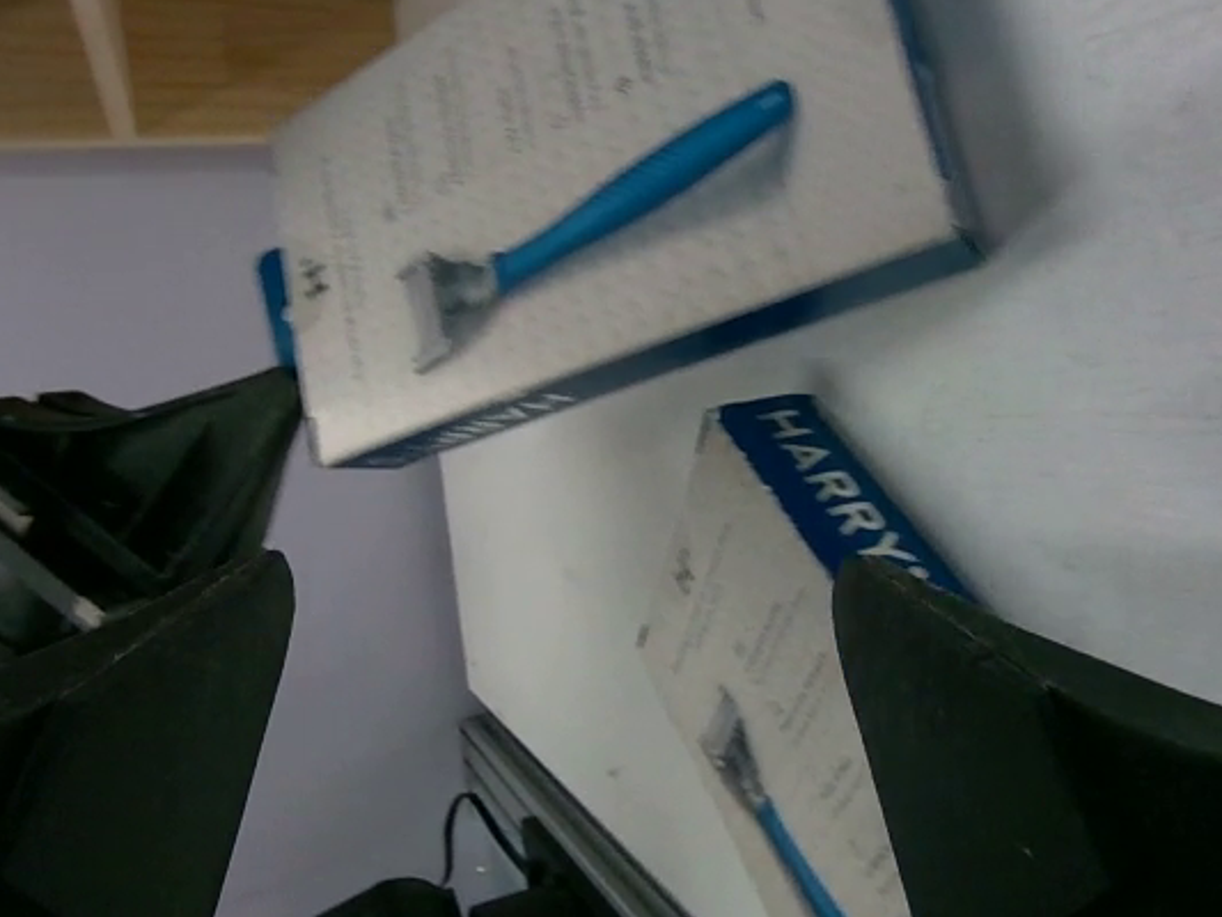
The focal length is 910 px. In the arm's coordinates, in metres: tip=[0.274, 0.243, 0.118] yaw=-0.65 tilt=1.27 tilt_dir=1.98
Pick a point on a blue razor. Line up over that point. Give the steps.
Blue razor: pixel (455, 294)
Going straight down, the gripper lands at: (1069, 471)
Offset right in the picture ≈ -0.110 m
Offset up in the picture ≈ 0.021 m
Picture right, in the arm's axes = (cos(yaw), sin(yaw)) = (cos(-0.65), sin(-0.65)) = (0.796, -0.605)
Picture up, in the arm's axes = (-sin(yaw), cos(yaw)) = (0.605, 0.796)
Move = offset right × picture right + offset up × picture up = -0.110 × (0.796, -0.605) + 0.021 × (0.605, 0.796) = (-0.075, 0.083) m
Goal = tip + move = (0.274, 0.243) + (-0.075, 0.083) = (0.199, 0.326) m
Length of the move = √((-0.075)² + 0.083²) = 0.112 m
Lined up before moving (within 0.02 m)? 0.112 ≥ 0.02, so no
